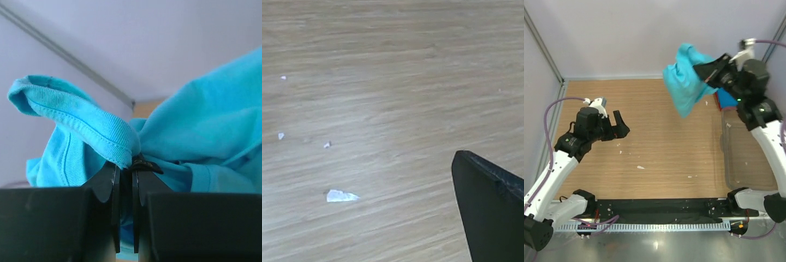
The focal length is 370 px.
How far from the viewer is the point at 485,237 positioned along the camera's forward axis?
0.123 m

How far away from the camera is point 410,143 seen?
1.329 ft

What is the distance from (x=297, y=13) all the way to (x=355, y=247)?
23.8 cm

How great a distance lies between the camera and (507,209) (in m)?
0.106

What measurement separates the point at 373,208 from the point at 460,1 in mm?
253

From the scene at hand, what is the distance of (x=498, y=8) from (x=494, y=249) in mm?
401

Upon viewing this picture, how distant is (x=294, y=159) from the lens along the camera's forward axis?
0.340 metres

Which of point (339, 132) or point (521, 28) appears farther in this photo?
point (521, 28)

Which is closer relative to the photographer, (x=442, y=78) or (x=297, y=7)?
(x=297, y=7)

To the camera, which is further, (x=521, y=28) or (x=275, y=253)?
(x=521, y=28)

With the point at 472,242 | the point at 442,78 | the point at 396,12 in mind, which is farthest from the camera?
the point at 442,78

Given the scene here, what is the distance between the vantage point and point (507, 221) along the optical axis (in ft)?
0.348

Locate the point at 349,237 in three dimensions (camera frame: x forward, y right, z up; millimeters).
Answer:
(375, -44, -107)

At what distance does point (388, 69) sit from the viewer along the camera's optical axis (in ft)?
1.265

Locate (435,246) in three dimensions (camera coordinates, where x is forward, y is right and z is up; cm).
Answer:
(42.9, 4.6, -13.0)

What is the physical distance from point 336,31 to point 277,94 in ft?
0.281

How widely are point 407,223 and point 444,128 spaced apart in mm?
114

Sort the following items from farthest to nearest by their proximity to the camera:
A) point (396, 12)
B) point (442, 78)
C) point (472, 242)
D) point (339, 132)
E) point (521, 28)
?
point (521, 28)
point (442, 78)
point (396, 12)
point (339, 132)
point (472, 242)

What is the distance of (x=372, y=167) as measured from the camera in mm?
383

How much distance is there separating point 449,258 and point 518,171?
14.4 centimetres

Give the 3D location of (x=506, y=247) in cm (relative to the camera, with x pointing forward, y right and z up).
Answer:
(10.8, 3.1, -3.2)

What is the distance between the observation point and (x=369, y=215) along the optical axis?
0.385 m

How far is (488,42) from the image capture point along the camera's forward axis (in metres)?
0.454
